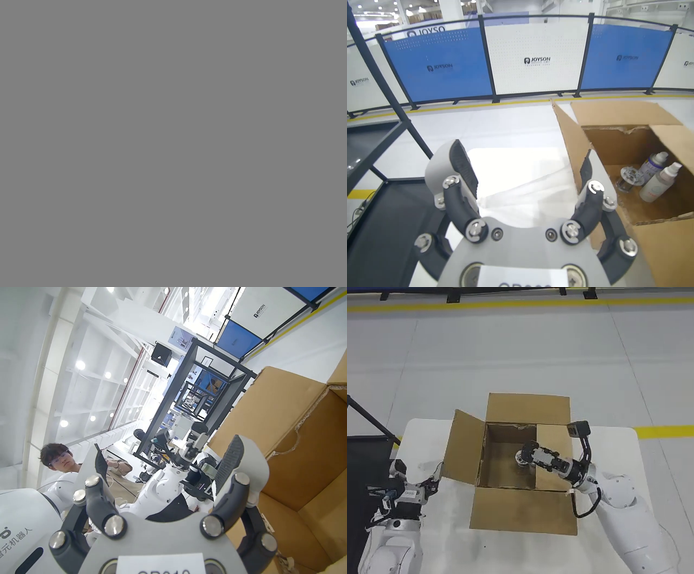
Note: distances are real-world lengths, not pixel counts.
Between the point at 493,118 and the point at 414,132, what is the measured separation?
1429 mm

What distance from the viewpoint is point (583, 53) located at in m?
1.907

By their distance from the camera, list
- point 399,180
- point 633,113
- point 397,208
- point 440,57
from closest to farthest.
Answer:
point 633,113 < point 397,208 < point 399,180 < point 440,57

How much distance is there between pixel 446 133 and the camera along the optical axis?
64.41 inches

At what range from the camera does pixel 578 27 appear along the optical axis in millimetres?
1686

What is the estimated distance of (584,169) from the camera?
111 millimetres

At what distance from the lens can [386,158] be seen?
4.415 ft

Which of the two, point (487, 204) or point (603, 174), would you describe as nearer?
point (603, 174)

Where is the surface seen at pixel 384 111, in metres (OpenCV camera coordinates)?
(-2.467, -0.572, 2.143)

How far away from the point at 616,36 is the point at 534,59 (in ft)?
4.011

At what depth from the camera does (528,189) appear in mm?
386

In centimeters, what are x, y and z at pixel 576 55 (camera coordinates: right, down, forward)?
(81.5, -134.6, 191.5)

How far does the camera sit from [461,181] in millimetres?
81

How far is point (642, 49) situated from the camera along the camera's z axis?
5.951 feet

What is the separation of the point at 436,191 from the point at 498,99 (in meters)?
2.371

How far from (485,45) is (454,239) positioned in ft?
7.165

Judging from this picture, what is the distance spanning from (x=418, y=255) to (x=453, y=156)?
5.6cm

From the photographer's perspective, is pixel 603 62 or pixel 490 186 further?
pixel 603 62

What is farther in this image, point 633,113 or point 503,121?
point 503,121

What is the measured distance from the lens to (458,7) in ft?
5.213

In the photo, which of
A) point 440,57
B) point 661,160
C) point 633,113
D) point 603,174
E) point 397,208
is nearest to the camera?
point 603,174

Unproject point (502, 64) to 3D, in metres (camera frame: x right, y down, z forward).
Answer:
(-0.305, -1.201, 1.924)

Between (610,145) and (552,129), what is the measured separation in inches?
49.38
